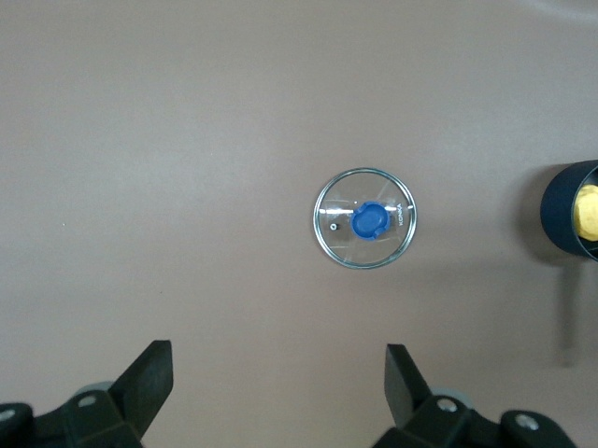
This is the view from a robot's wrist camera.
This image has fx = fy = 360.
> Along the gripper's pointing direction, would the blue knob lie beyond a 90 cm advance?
no
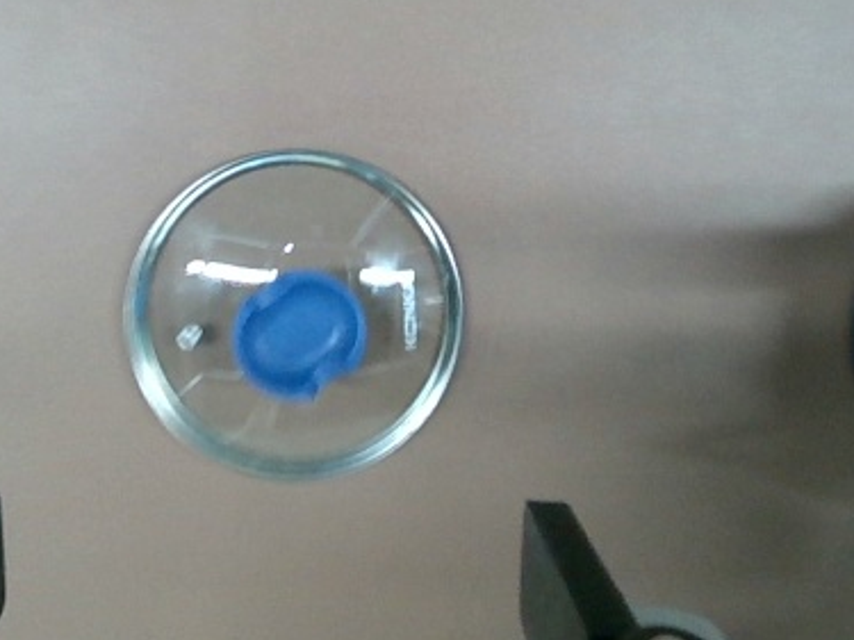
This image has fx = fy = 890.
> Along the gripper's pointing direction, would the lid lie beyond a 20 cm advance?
yes
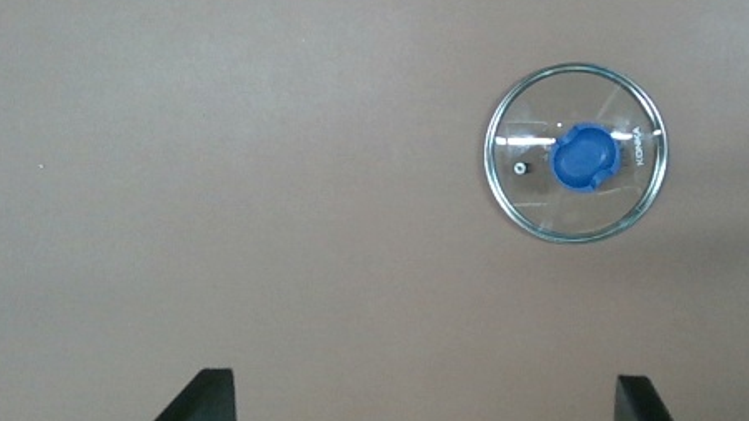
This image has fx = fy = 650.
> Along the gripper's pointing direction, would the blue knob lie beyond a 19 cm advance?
yes
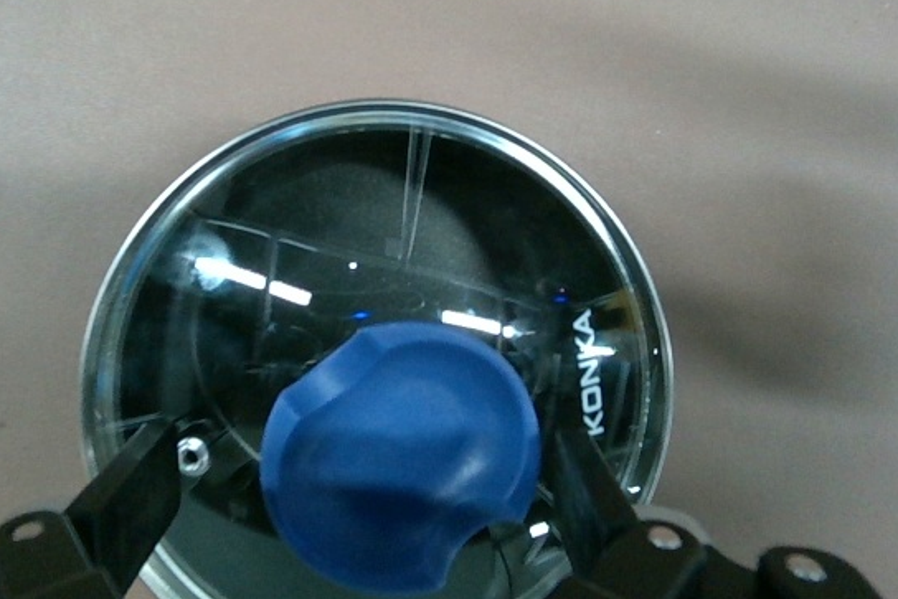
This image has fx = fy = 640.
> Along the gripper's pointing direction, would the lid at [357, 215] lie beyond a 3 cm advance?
yes
